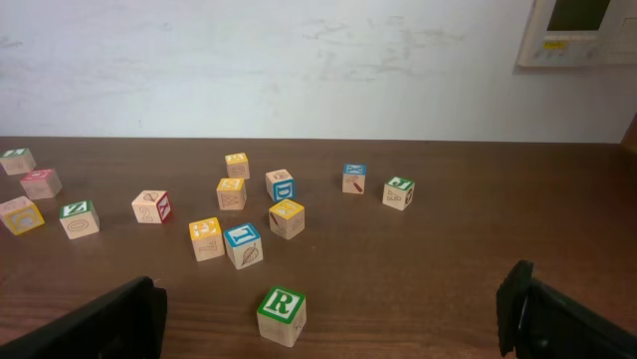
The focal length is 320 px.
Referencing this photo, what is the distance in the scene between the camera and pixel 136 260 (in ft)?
1.125

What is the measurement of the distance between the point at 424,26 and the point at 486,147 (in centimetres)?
24.7

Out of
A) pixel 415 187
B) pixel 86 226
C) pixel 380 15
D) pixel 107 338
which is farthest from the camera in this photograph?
pixel 380 15

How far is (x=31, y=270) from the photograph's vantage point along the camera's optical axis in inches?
13.01

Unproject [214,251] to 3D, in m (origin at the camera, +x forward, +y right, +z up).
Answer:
(0.344, -0.108, -0.078)

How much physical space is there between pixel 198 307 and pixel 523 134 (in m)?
0.631

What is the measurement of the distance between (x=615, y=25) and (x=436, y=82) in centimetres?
28.6

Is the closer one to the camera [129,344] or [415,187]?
[129,344]

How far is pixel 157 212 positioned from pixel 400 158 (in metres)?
0.384

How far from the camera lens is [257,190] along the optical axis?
0.465 m

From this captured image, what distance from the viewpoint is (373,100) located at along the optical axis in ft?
1.919

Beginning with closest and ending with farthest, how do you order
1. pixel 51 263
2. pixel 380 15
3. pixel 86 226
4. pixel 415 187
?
pixel 51 263 → pixel 86 226 → pixel 415 187 → pixel 380 15

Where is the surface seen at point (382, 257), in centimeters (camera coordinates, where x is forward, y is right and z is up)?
(34.7, 7.2, -8.5)

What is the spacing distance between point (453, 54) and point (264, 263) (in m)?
0.464

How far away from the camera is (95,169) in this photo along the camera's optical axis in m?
0.524

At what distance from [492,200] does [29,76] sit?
797mm

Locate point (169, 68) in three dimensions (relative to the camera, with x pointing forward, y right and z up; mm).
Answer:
(563, -256, 193)

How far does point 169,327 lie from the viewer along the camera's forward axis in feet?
0.901

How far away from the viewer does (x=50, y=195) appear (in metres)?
0.446

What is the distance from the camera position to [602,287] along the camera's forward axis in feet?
1.022

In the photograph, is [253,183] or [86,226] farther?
[253,183]

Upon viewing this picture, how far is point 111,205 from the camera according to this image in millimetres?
432

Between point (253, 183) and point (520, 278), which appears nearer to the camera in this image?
point (520, 278)
